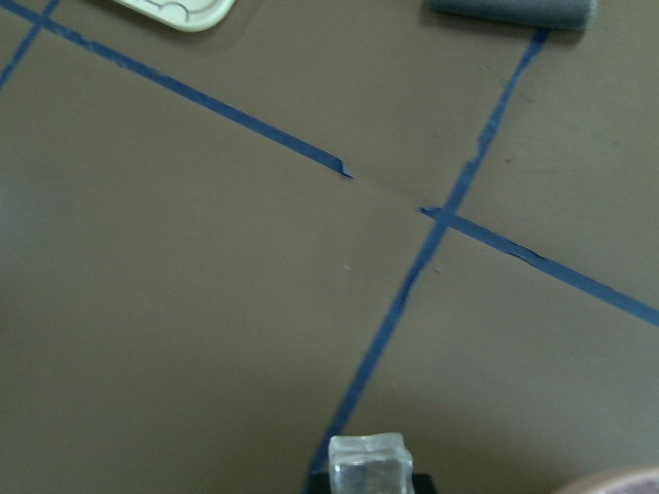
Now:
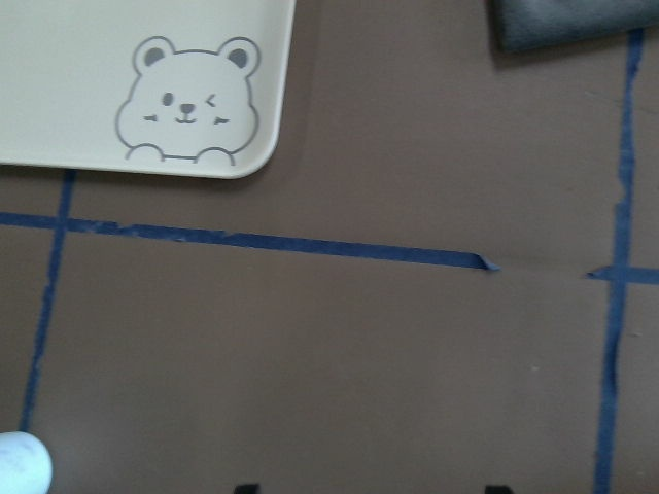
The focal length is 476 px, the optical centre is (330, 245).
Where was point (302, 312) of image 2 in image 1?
[186, 154]
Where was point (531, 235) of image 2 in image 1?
[390, 161]
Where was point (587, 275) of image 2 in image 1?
[419, 208]
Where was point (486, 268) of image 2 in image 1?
[342, 173]
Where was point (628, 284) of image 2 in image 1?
[448, 228]
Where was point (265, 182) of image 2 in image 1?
[206, 45]
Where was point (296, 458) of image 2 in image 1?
[129, 264]
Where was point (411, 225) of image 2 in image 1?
[301, 119]
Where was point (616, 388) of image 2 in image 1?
[399, 304]
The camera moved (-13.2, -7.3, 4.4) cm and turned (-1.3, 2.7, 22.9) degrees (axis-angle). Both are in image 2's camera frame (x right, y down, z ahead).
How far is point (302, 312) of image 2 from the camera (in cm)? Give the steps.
In image 1: (186, 154)
Lens distortion: small
With the camera's turn undone = (186, 154) rotated by (1.3, -2.7, -22.9) degrees = (134, 211)
Disparity in x = 134 - 302 = -168 px
Pixels from centre = 134 - 330 = -196 px
Depth = (focal length * move right - pixels from centre * move ahead) / disparity = (476 * (-13.2) - (-196) * 4.4) / (-168) = (-6283.2 - (-862.4)) / (-168) = -5420.8 / (-168) = 32.3 cm
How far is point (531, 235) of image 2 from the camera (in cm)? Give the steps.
In image 1: (390, 161)
Lens distortion: small
With the camera's turn undone = (390, 161) rotated by (1.3, -2.7, -22.9) degrees = (329, 138)
Disparity in x = 329 - 531 = -202 px
Pixels from centre = 329 - 330 = -1 px
Depth = (focal length * move right - pixels from centre * move ahead) / disparity = (476 * (-13.2) - (-1) * 4.4) / (-202) = (-6283.2 - (-4.4)) / (-202) = -6278.8 / (-202) = 31.1 cm
